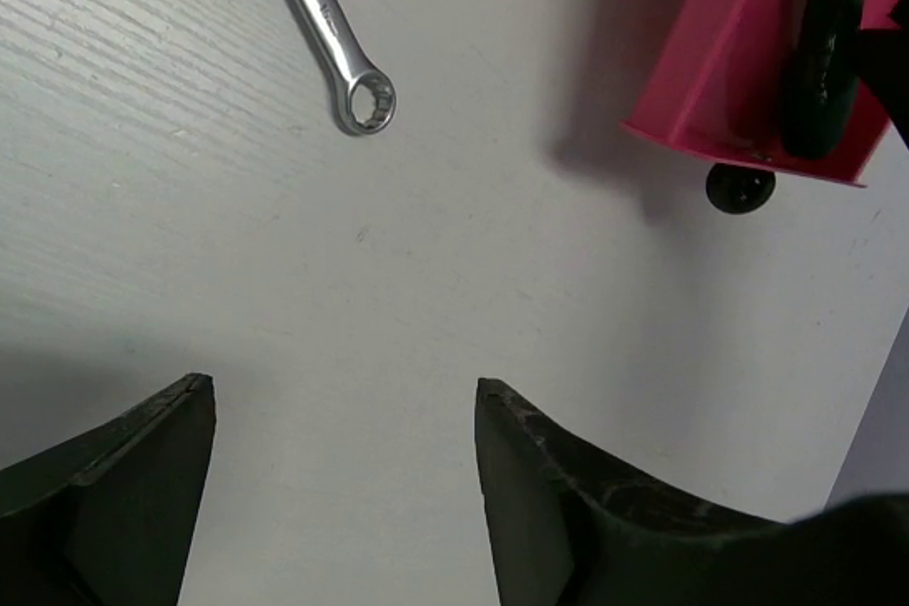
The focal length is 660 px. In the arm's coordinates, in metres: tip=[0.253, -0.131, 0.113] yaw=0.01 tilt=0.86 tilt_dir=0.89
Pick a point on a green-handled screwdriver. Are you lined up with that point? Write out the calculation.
Green-handled screwdriver: at (819, 84)
Spot straight below the gripper: (179, 304)
Error right in the picture: about 0.281 m
Error up in the picture: about 0.082 m
Picture right, in the arm's axes = (cos(yaw), sin(yaw)) = (cos(0.01), sin(0.01)) = (1.000, 0.010)
Picture up, in the arm's axes = (-sin(yaw), cos(yaw)) = (-0.010, 1.000)
Move = error right * picture right + error up * picture up = 0.281 * (1.000, 0.010) + 0.082 * (-0.010, 1.000) = (0.280, 0.085) m
Goal = tip + move = (0.253, -0.131) + (0.280, 0.085) = (0.533, -0.046) m
Distance to move = sqrt(0.280^2 + 0.085^2) = 0.293 m
Lined up (within 0.02 m)? 0.293 >= 0.02, so no
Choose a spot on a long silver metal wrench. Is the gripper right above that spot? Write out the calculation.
Long silver metal wrench: at (338, 50)
Spot straight below the gripper: (179, 304)
Error right in the picture: about 0.059 m
Error up in the picture: about 0.086 m
Picture right, in the arm's axes = (cos(yaw), sin(yaw)) = (cos(0.01), sin(0.01)) = (1.000, 0.010)
Picture up, in the arm's axes = (-sin(yaw), cos(yaw)) = (-0.010, 1.000)
Move = error right * picture right + error up * picture up = 0.059 * (1.000, 0.010) + 0.086 * (-0.010, 1.000) = (0.058, 0.087) m
Goal = tip + move = (0.253, -0.131) + (0.058, 0.087) = (0.311, -0.044) m
Distance to move = sqrt(0.058^2 + 0.087^2) = 0.105 m
Lined up (within 0.02 m)? 0.105 >= 0.02, so no
